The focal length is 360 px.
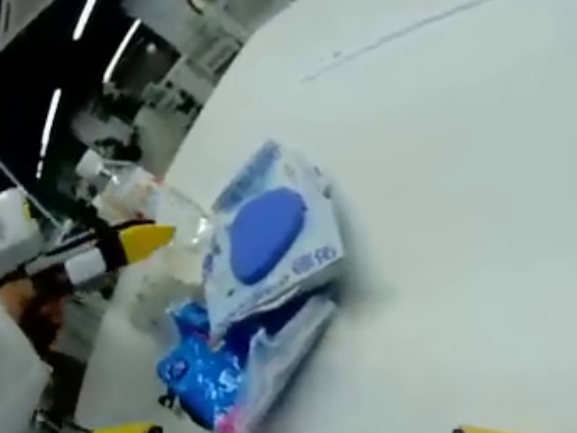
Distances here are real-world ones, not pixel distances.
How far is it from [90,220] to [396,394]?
0.795 metres

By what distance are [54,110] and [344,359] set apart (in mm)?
5631

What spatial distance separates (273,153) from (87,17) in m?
5.044

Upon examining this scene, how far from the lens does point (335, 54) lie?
454 millimetres

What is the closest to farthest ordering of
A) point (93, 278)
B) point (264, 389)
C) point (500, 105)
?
1. point (264, 389)
2. point (500, 105)
3. point (93, 278)

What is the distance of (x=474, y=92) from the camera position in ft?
0.751

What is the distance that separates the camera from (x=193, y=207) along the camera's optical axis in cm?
43.0

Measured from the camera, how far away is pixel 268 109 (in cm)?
52.1

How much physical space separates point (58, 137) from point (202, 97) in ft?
8.058

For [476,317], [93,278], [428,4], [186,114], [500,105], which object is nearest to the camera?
[476,317]

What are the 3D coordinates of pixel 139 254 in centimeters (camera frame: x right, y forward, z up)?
(-12.6, 28.4, -3.0)

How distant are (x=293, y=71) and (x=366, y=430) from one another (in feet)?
1.681

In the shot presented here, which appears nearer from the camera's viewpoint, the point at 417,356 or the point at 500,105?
the point at 417,356

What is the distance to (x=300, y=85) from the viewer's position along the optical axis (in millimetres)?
480

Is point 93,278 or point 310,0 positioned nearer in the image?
point 93,278

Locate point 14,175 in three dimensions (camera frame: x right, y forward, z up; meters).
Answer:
(-0.533, 0.546, 0.100)

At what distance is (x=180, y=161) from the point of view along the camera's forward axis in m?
0.769

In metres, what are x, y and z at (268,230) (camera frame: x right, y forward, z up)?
(-0.016, 0.276, -0.011)

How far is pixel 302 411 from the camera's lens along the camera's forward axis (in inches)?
7.54

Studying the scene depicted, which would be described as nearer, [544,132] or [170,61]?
[544,132]

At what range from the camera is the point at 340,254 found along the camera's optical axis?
196 mm

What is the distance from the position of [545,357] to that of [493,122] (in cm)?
15.2

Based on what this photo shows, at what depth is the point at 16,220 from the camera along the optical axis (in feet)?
0.762
